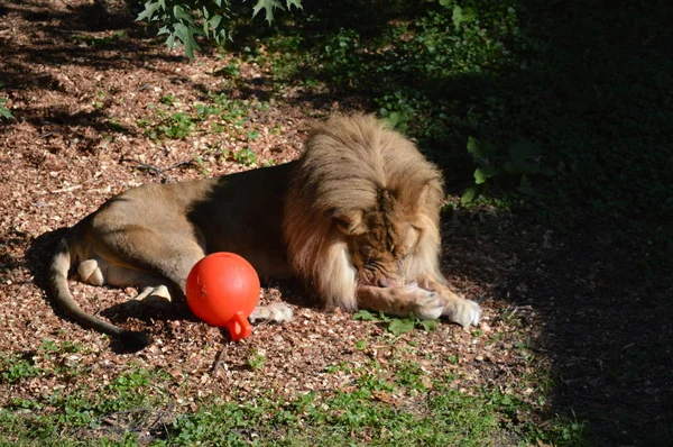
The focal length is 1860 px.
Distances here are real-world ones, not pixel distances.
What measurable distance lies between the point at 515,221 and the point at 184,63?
548 centimetres

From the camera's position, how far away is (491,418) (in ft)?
32.3

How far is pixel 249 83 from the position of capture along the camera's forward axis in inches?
739

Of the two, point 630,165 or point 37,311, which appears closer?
point 37,311

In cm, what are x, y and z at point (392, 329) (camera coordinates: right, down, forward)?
(35, 68, 1188)

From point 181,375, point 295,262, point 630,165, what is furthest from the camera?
point 630,165

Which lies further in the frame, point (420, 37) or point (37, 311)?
point (420, 37)

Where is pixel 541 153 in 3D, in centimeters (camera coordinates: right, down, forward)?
(176, -60, 1605)

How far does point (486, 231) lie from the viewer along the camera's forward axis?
1465 centimetres

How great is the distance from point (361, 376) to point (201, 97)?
7.74 meters

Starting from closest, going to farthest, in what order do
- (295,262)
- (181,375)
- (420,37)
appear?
(181,375) → (295,262) → (420,37)

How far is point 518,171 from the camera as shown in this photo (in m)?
15.6

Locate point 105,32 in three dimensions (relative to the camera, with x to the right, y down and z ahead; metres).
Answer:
(-2.49, -2.07, 20.16)

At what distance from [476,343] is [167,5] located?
290 centimetres

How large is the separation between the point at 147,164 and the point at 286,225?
356cm

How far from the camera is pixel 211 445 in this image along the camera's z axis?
30.3ft

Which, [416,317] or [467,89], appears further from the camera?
[467,89]

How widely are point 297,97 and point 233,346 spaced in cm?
735

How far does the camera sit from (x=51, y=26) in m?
20.0

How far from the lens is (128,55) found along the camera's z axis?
62.6ft

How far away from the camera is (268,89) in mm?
18609

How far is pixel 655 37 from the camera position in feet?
61.5

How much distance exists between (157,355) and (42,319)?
1.24m
